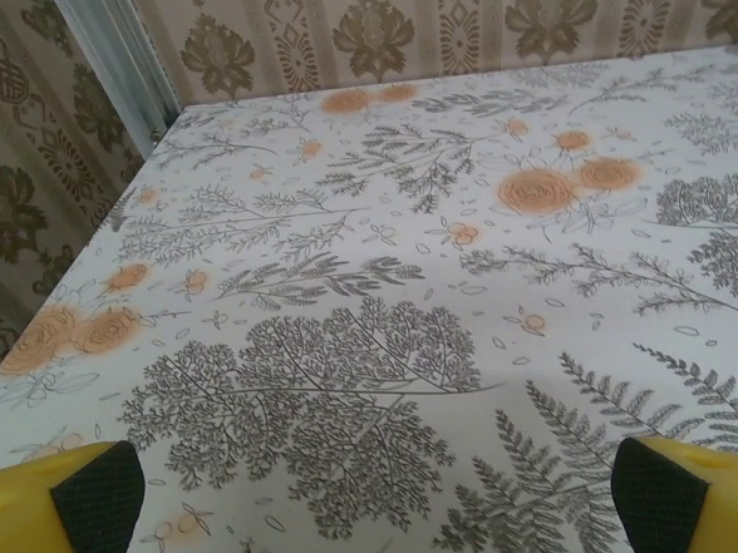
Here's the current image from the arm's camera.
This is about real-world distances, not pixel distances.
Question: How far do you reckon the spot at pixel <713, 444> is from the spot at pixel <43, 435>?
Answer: About 10.5 inches apart.

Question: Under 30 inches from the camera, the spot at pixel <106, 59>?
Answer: Yes

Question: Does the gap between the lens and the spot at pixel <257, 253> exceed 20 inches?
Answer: No

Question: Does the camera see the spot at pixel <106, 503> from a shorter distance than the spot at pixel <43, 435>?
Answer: Yes

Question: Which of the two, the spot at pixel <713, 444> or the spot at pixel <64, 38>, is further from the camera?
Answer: the spot at pixel <64, 38>

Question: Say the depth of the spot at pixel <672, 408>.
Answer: Roughly 6.9 inches.

